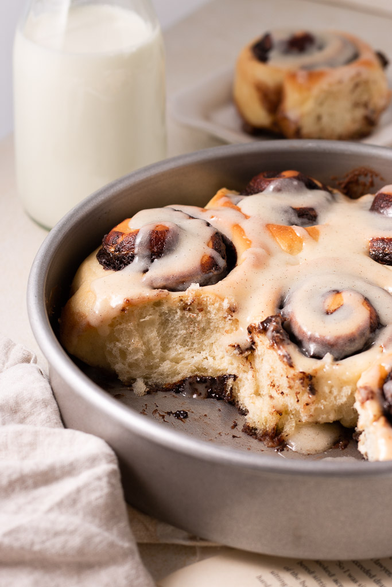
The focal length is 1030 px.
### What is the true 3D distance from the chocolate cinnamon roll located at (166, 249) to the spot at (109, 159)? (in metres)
0.10 metres.

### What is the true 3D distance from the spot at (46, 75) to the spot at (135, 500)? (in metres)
0.24 metres.

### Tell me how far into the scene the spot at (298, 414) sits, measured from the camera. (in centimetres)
47 centimetres.

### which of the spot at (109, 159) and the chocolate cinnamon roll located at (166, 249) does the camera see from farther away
The spot at (109, 159).

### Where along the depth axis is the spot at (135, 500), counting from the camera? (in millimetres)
447 millimetres.

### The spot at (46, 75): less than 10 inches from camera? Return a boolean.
False

